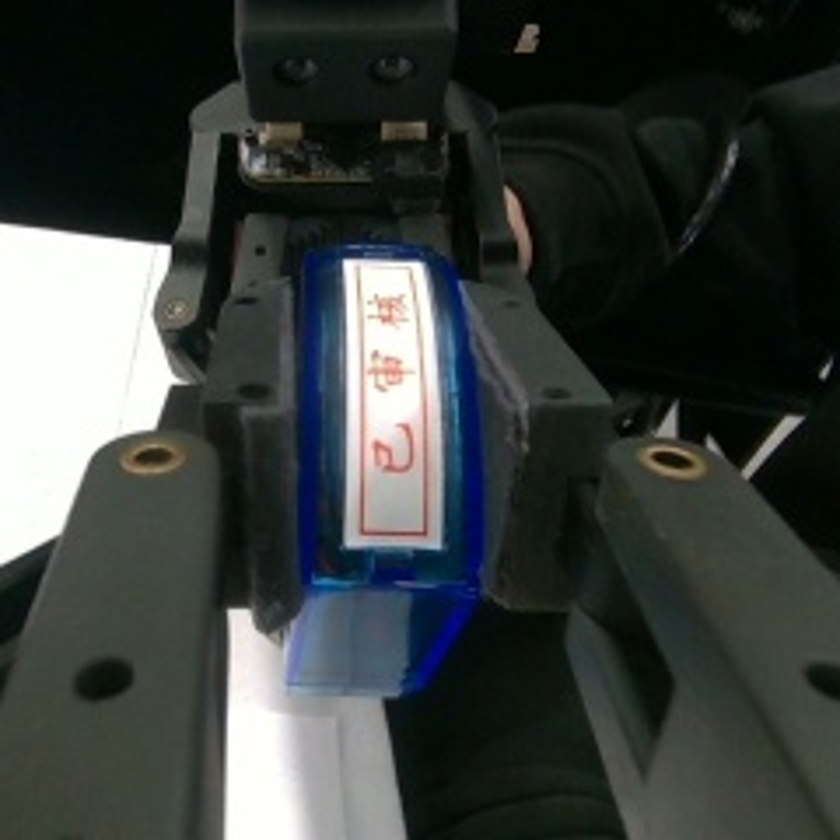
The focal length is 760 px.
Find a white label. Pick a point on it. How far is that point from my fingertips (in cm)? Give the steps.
Where the fingertips would meet: pixel (351, 387), depth ≈ 10.8 cm
White label: pixel (393, 425), depth ≈ 9.8 cm
Ahead = object depth − fingertip depth = 9.8 − 10.8 = -1.0 cm
Right of the fingertips ≈ 0.5 cm
Down from the fingertips ≈ 0.5 cm
Total distance = √(ahead² + right² + down²) = √((-1.0)² + 0.5² + 0.5²) = 1.2 cm
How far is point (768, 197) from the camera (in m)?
0.35
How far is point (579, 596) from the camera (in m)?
0.09
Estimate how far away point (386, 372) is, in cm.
10.1
